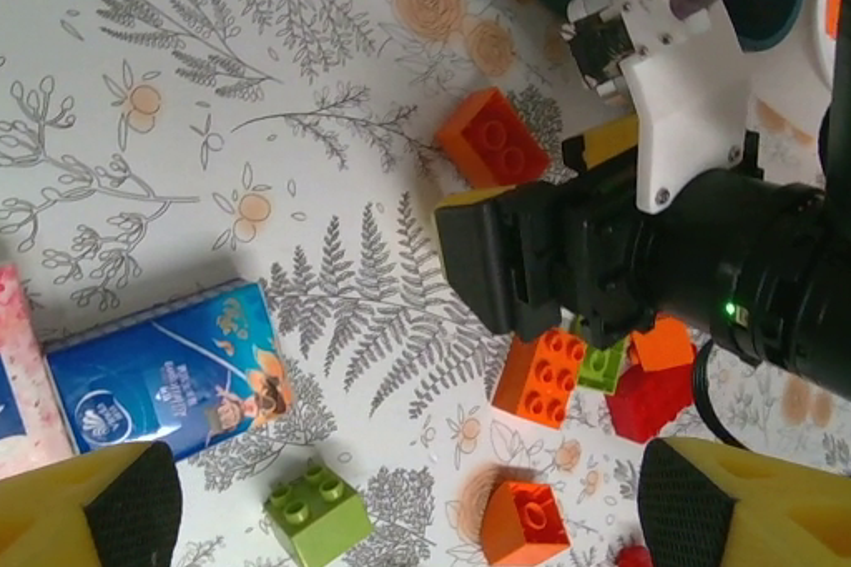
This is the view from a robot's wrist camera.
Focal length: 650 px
**How wide do my fingers need to spread to hold the green brick seen at x=318, y=514? I need it in cm. Roughly is fine.**
3 cm

**At what distance from the camera does the small red plastic lego brick seen at x=484, y=138 appear? I need it in cm. Roughly is fine.**
29 cm

